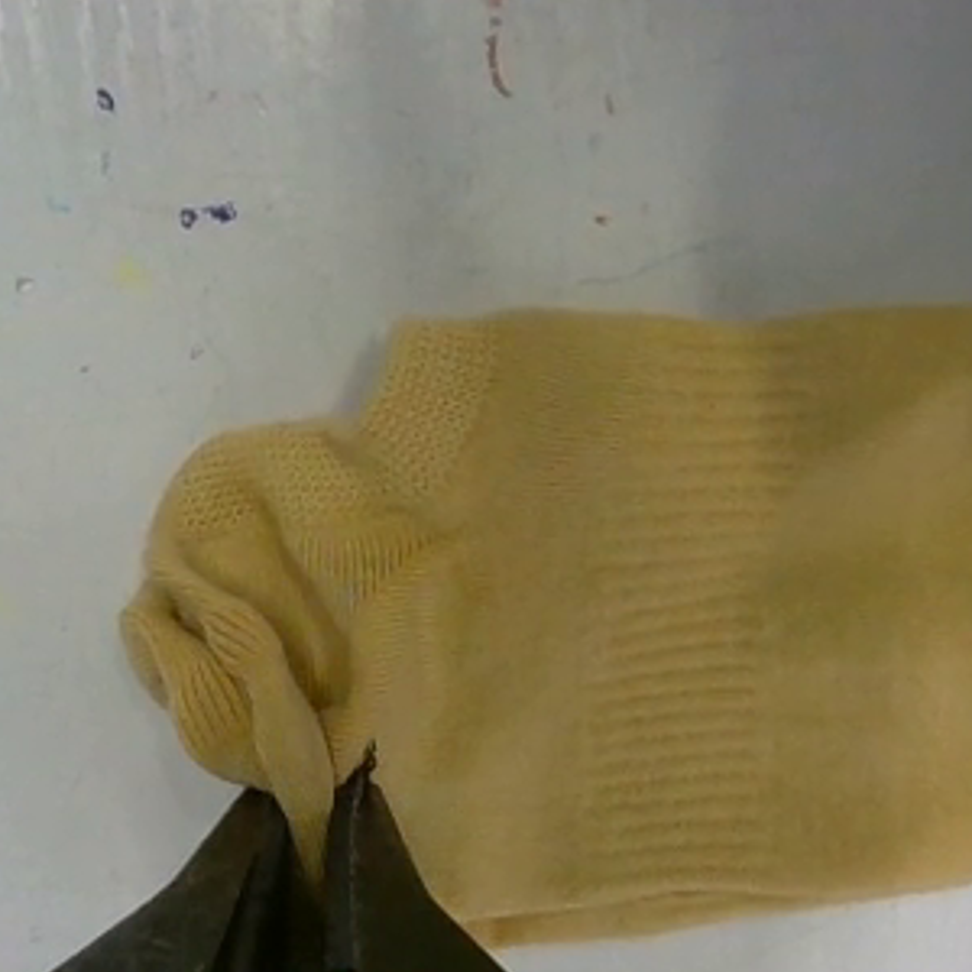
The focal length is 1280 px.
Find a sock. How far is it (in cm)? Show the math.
Pixel: (698, 617)
Edge pixels: (744, 327), (749, 910)
Size in the image = sqrt((749 - 744)^2 + (910 - 327)^2) = 583 px
Physical size: about 7.5 cm
Depth = focal length * physical size / size in the image = 1280 * 7.5 / 583 = 16.5 cm
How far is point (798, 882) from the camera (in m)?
0.163
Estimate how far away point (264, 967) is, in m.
0.103
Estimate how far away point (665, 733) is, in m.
0.157
